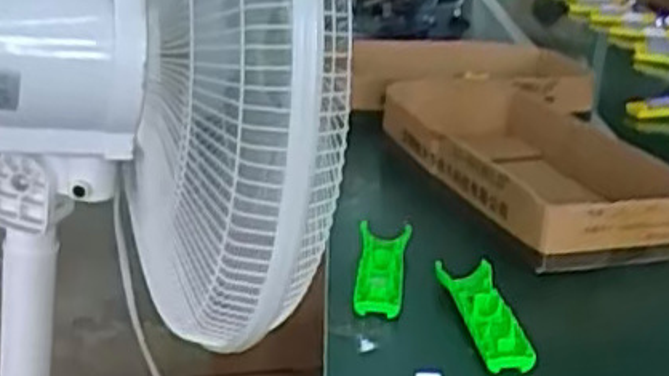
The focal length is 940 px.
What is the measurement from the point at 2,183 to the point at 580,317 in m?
0.583

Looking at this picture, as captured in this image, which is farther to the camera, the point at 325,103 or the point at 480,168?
the point at 480,168

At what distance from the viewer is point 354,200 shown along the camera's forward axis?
3.493 ft

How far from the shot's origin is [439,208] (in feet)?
3.396

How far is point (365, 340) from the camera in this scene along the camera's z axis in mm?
822

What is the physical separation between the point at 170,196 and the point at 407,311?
331mm

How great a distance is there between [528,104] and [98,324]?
3.829 ft

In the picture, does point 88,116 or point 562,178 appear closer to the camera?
point 88,116

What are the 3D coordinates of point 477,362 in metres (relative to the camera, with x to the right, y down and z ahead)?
(0.120, 0.147, 0.784)

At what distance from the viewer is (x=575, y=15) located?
2.626 m

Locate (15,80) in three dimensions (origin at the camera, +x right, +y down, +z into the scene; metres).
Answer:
(-0.183, -0.062, 0.544)

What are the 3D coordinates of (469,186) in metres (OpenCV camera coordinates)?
(0.155, -0.002, 1.067)

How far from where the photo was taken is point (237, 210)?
0.511 meters

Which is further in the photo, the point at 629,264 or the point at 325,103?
the point at 629,264

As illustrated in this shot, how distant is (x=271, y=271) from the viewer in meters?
0.531

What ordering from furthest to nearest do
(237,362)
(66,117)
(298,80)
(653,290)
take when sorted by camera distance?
(237,362), (653,290), (66,117), (298,80)

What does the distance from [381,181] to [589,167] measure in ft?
1.079

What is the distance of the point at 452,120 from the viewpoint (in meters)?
1.365

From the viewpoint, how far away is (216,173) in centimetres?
50.6

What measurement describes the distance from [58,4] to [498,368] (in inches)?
17.61

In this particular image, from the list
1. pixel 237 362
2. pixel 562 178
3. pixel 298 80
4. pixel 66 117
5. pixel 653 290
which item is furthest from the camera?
pixel 237 362

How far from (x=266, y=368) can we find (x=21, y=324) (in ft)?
2.496

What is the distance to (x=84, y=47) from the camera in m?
0.583
